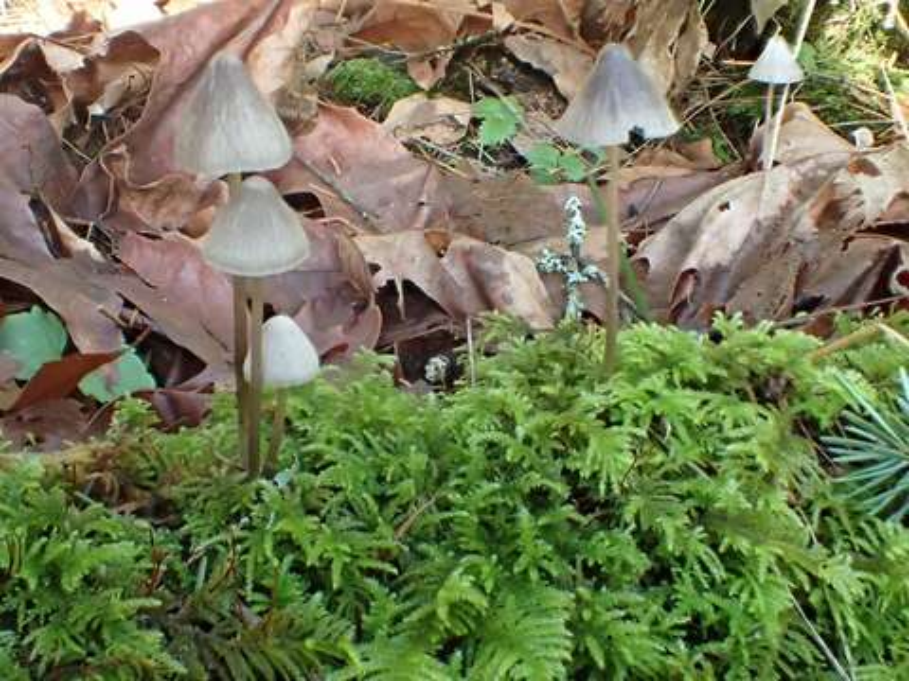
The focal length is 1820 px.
* **distance from camera to the dry brown leaf at 459,275:** 478 mm
* **Distance (the dry brown leaf at 459,275, the small mushroom at 231,152):** 147 mm
* **measured depth of the small mushroom at 231,152:** 338 mm
* **pixel 332,6 distance from the mushroom stem at 239,343:** 288 mm
* **the mushroom stem at 239,343 z-depth:** 366 mm
* **camera-to-pixel 285,244 distance:** 340 mm
* **d(pixel 285,244, pixel 567,2):** 305 mm
